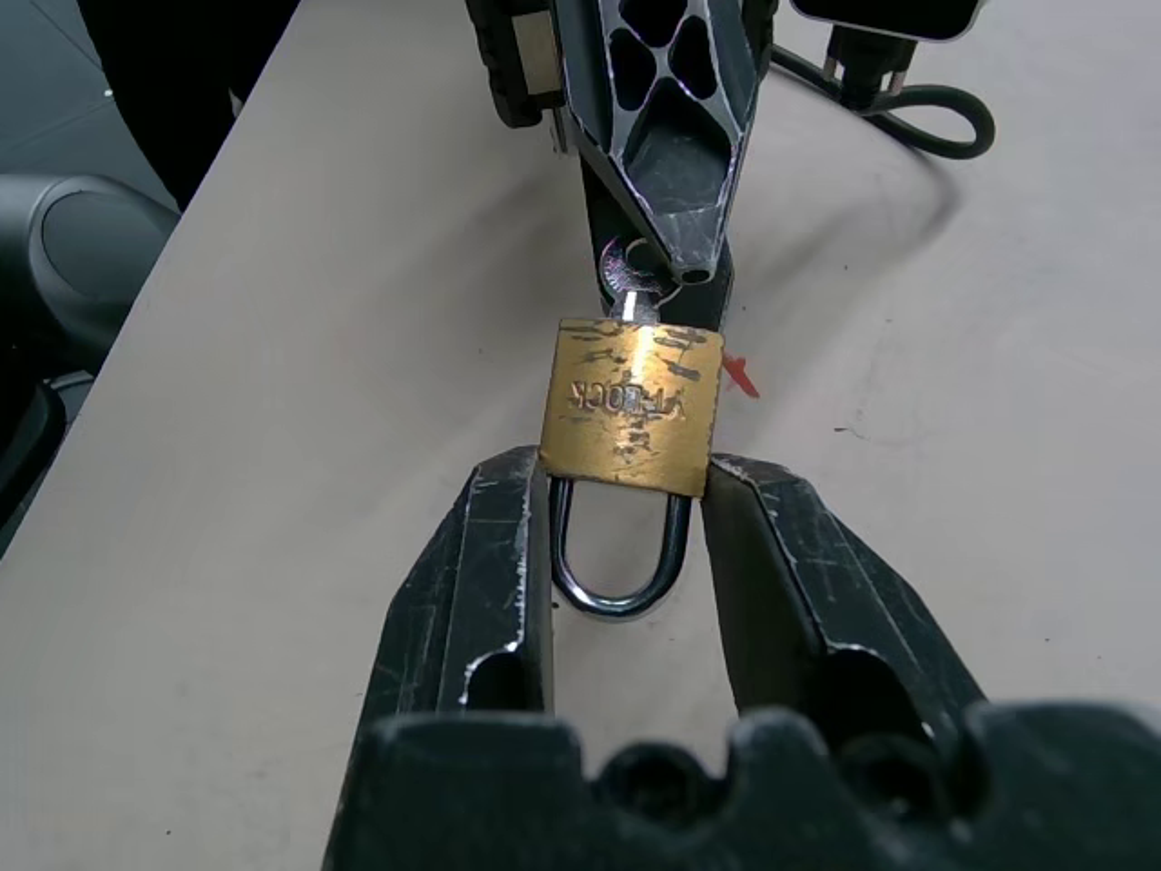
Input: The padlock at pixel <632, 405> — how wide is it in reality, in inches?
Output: 1.0 inches.
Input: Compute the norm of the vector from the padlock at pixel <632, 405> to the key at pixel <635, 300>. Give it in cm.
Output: 2.3 centimeters.
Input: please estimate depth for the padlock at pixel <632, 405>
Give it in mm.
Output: 103 millimeters.
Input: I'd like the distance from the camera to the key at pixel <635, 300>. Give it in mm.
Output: 117 millimeters.
